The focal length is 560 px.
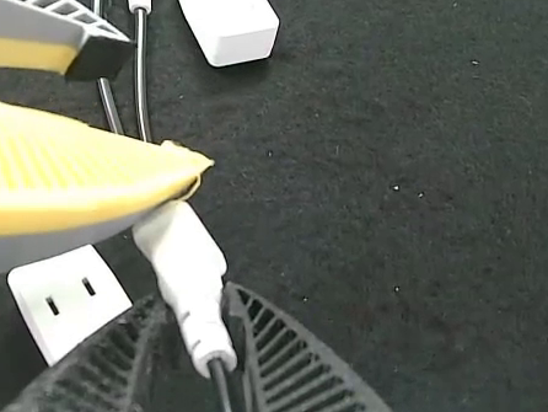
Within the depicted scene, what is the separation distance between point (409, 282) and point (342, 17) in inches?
5.22

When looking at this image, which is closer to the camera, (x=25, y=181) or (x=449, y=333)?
(x=25, y=181)

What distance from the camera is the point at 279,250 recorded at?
21.3 centimetres

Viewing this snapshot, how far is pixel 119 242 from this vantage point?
0.651 ft

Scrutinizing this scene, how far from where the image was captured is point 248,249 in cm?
21.0

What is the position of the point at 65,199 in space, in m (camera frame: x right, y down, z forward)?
(-0.036, -0.001, 0.094)

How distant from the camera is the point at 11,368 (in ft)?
0.565

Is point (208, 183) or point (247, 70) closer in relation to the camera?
point (208, 183)

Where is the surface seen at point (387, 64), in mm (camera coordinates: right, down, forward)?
(53, -66, 268)

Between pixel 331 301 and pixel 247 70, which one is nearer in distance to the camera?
pixel 331 301

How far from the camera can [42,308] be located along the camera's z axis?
6.53 inches

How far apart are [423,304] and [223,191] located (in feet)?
0.290

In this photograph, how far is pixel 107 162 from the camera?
107 mm

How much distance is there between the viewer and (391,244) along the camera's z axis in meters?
0.226

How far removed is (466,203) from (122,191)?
0.578 feet

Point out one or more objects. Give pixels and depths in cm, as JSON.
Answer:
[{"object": "outlet socket", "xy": [66, 301], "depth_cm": 16.9}, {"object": "plug", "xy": [184, 277], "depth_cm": 12.0}]

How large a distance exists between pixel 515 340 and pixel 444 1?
173mm

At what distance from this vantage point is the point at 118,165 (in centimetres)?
10.9
